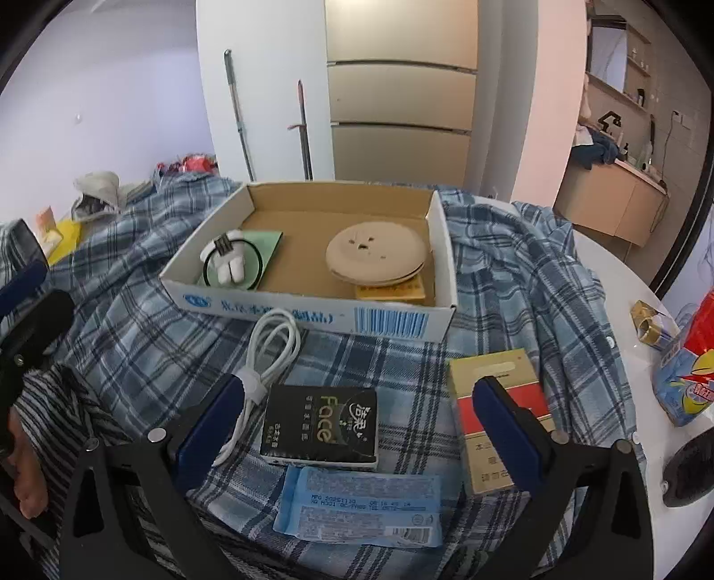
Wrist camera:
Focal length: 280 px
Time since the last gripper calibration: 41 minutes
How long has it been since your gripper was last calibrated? 41 minutes
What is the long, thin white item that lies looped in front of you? a coiled cable
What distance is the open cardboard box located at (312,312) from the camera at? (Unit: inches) ~7.4 in
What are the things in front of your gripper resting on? blue plaid fabric
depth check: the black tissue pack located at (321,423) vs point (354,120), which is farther point (354,120)
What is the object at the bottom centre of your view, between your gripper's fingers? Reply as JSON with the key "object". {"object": "blue packet"}
